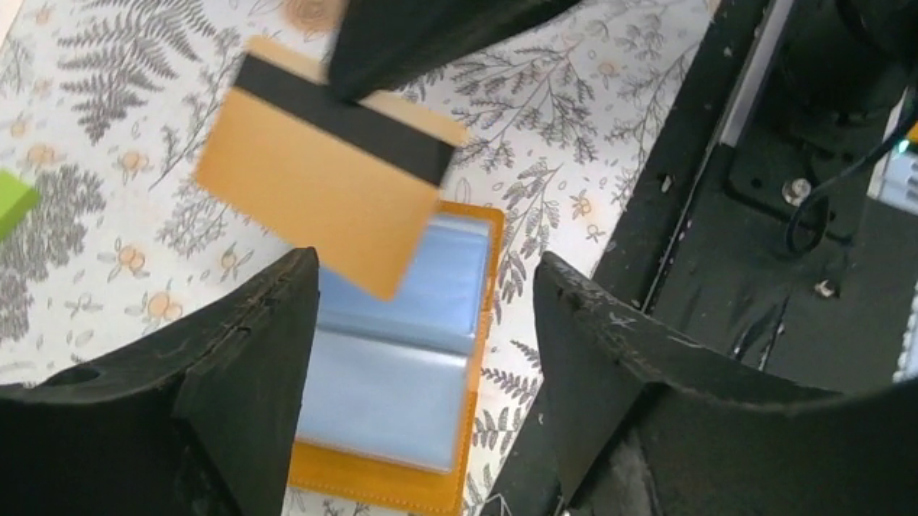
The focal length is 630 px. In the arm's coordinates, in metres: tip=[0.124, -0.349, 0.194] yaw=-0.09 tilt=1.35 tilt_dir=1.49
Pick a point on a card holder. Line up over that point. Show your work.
Card holder: at (391, 383)
Going straight down, the gripper lands at: (436, 382)
Error right in the image ≈ -0.020 m
Error up in the image ≈ -0.001 m
Image right, in the arm's axes = (cos(yaw), sin(yaw)) = (cos(-0.09), sin(-0.09)) = (0.996, -0.090)
Image up, in the arm's axes = (-sin(yaw), cos(yaw)) = (0.090, 0.996)
Move = error right * image right + error up * image up = -0.020 * (0.996, -0.090) + (-0.001) * (0.090, 0.996) = (-0.020, 0.001) m
Target = tip + move = (0.124, -0.349) + (-0.020, 0.001) = (0.104, -0.348) m
Length of the move = sqrt((-0.020)^2 + 0.001^2) = 0.02002 m
Lined up before moving (within 0.02 m)? 0.02002 >= 0.02, so no
